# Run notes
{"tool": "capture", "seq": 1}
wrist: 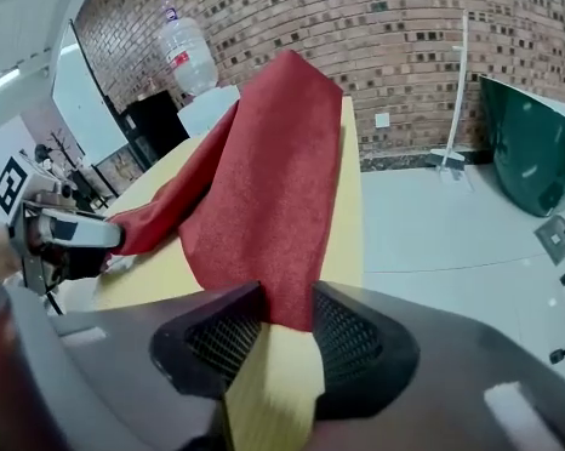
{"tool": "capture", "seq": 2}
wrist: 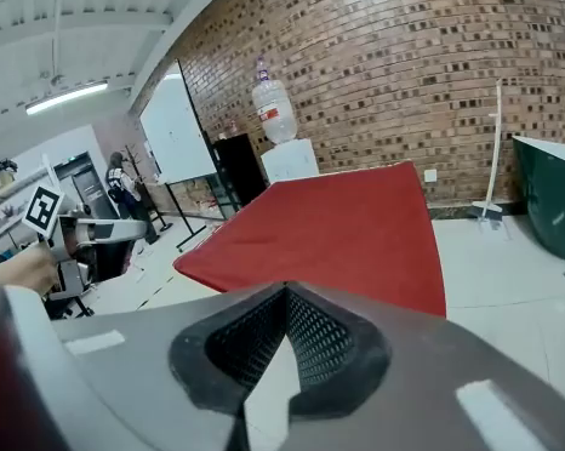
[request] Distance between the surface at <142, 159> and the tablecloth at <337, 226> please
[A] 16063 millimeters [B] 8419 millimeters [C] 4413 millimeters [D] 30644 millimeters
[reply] [C]
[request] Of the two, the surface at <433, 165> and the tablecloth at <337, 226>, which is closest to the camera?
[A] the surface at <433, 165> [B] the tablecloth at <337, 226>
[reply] [B]
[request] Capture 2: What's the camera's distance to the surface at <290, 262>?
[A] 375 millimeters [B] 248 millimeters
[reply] [A]
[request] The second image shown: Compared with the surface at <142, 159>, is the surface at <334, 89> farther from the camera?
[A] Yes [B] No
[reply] [B]
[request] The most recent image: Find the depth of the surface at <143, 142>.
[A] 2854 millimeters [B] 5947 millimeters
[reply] [A]
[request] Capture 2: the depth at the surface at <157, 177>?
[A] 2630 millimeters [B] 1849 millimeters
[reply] [B]
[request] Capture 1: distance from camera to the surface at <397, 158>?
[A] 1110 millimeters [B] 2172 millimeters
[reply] [A]
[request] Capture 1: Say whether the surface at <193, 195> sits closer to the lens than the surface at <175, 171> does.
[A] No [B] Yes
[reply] [B]
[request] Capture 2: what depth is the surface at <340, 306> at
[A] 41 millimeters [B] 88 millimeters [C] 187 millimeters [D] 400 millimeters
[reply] [B]
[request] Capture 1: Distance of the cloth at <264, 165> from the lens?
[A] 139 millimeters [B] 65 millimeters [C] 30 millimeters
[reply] [A]
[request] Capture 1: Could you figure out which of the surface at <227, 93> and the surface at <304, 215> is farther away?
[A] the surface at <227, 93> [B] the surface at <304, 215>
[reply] [A]
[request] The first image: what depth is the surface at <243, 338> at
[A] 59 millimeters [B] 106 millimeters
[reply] [B]
